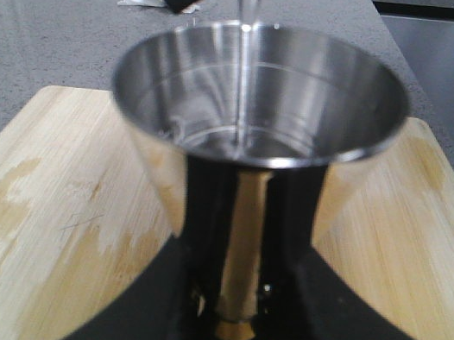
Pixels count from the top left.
> Please say distance from gripper finger tip until the jigger cup at 240,144. Give it in mm. Roughly is fine. Spell it out.
thirty-five millimetres
